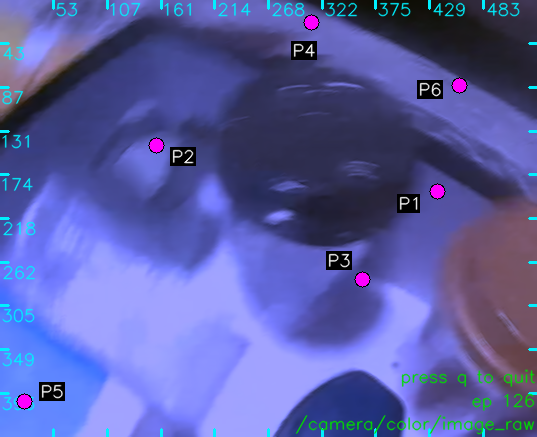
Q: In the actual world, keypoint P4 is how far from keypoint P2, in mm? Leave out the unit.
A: 299
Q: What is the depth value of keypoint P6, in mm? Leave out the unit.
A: 447
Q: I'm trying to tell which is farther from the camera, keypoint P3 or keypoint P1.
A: keypoint P3
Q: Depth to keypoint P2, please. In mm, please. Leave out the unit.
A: 255
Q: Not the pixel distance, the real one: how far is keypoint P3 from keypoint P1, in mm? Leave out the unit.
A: 88
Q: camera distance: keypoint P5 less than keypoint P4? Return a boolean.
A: true
